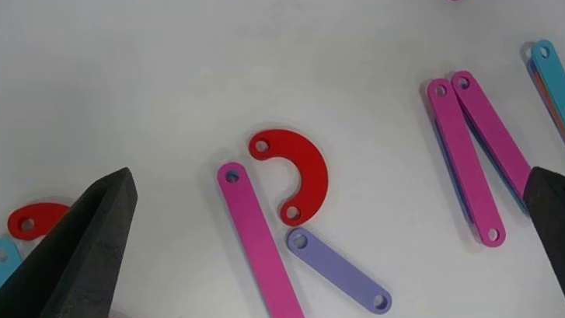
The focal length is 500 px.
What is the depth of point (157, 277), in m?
0.328
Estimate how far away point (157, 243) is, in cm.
33.0
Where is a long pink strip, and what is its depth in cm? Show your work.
Location: (453, 130)
Endpoints: (434, 80), (494, 246)
Size in pixels = sqrt((494 - 434)**2 + (246 - 80)**2) = 177 px
Physical size ~ 12.9 cm
Distance from the camera = focal length * physical size / size in pixels = 500 * 12.9 / 177 = 36.4 cm
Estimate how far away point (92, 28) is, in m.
0.335
